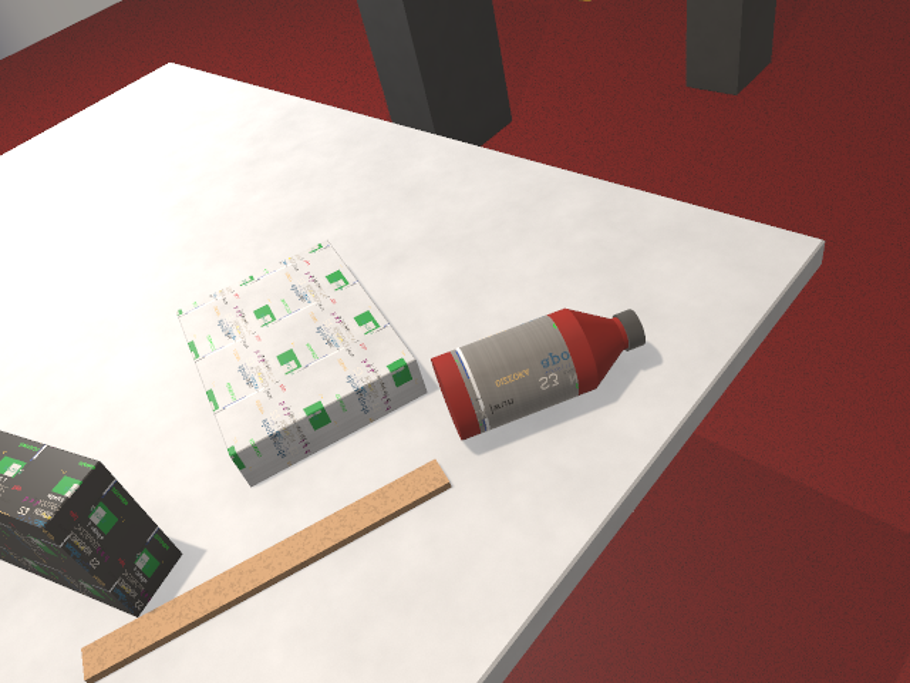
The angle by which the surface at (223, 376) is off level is 0°.
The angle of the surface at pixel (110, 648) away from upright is 90°.
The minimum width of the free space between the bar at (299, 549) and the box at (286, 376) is 6.6 centimeters.
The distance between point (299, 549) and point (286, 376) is 14.5 centimeters.
